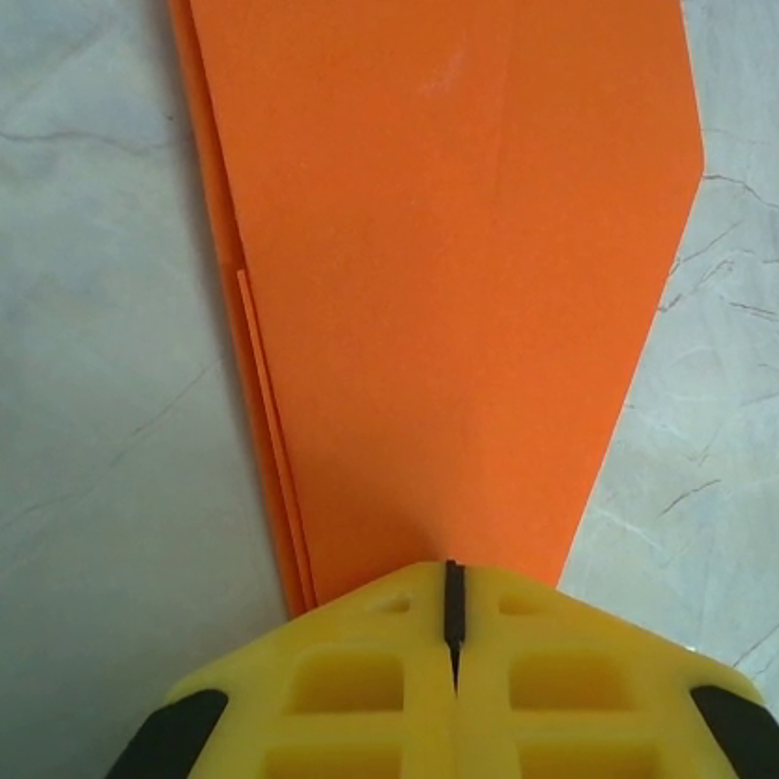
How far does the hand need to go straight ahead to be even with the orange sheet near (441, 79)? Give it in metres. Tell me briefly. Roughly 0.029 m.
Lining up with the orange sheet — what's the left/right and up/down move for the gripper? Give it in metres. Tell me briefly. You'd go 0.002 m to the left and 0.061 m up.
